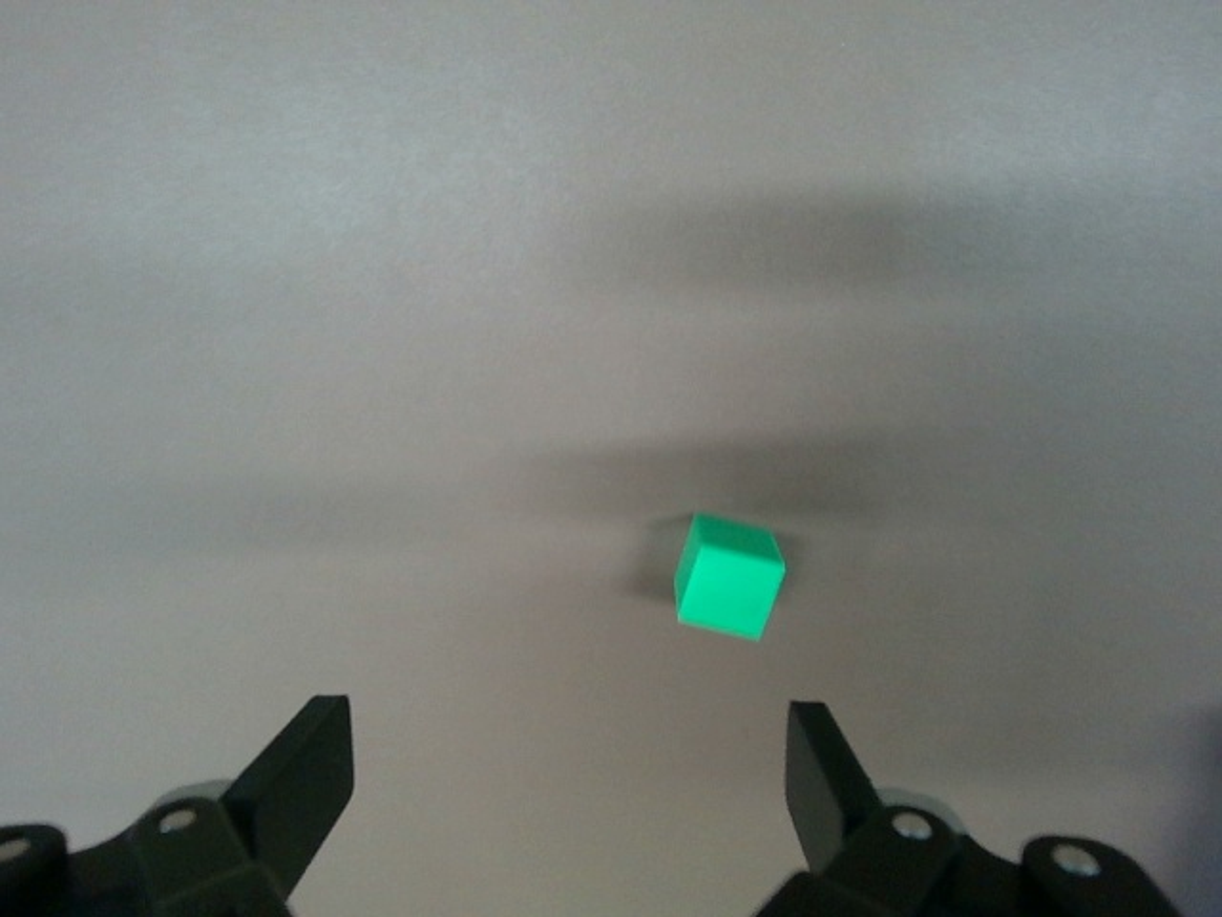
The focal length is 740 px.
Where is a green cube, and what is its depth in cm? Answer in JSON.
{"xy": [732, 564], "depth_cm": 28.5}
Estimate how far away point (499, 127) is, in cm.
27.0
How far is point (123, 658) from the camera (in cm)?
34.7
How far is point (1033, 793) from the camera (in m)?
0.355
